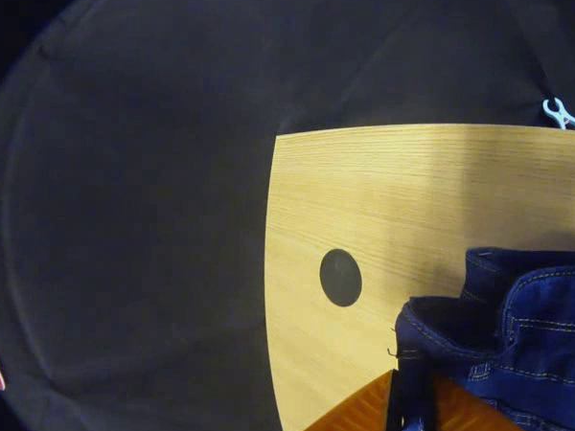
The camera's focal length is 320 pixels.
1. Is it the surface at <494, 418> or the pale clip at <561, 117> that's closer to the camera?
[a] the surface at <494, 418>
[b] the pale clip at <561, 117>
[a] the surface at <494, 418>
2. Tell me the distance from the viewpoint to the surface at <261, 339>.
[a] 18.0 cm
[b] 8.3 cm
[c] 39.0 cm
[c] 39.0 cm
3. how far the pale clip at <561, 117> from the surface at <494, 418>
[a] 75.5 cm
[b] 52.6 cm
[a] 75.5 cm
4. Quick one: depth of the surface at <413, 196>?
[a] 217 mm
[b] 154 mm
[a] 217 mm
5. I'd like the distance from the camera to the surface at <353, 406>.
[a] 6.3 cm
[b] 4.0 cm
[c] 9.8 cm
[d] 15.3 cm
[c] 9.8 cm
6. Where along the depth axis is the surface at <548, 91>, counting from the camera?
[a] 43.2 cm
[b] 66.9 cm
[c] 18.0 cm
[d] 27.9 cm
[a] 43.2 cm
